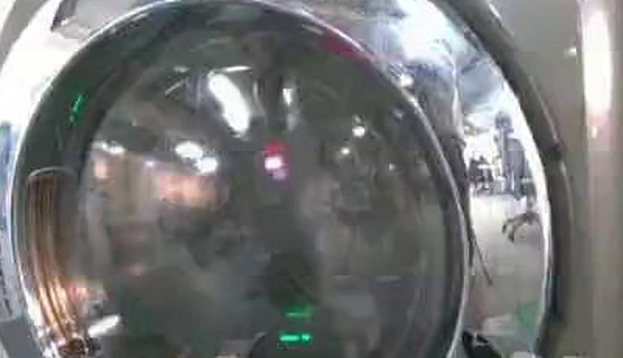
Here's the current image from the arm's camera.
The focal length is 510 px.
the spot at pixel column 128, row 103 depth estimate: 53.4 centimeters
proximity winner the spot at pixel column 98, row 207 vs the spot at pixel column 569, row 13: the spot at pixel column 569, row 13
depth difference (the spot at pixel column 164, row 53 farther than the spot at pixel column 475, row 63): 10.9 centimeters
